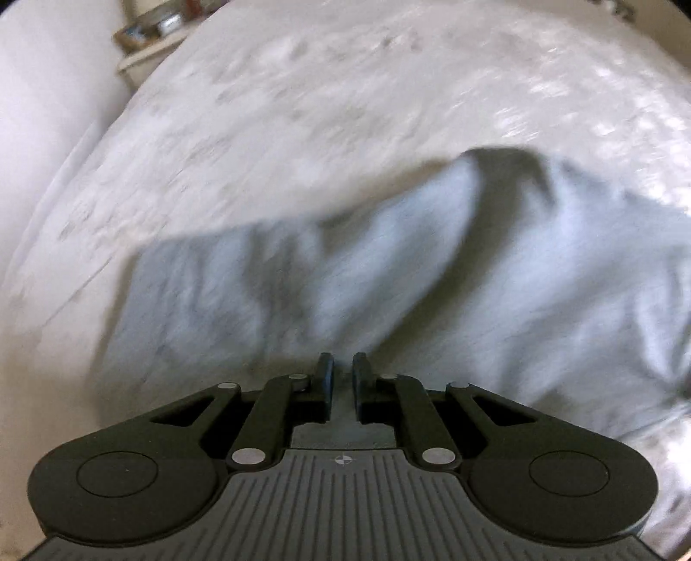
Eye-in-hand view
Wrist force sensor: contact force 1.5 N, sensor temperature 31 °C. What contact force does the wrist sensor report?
1.5 N
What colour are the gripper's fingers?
The gripper's fingers are black.
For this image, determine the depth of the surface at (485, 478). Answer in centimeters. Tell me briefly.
5 centimeters.
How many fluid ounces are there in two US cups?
There are 16 US fluid ounces in two US cups.
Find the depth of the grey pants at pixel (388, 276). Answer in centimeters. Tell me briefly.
20 centimeters from the camera.
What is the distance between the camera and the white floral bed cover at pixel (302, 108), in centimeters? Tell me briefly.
Around 32 centimeters.
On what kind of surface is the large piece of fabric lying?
It is lying on a bed with a pale, patterned cover.
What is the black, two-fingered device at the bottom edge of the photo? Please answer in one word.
Gripper
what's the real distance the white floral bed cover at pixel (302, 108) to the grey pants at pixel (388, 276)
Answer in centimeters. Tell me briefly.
Roughly 24 centimeters.
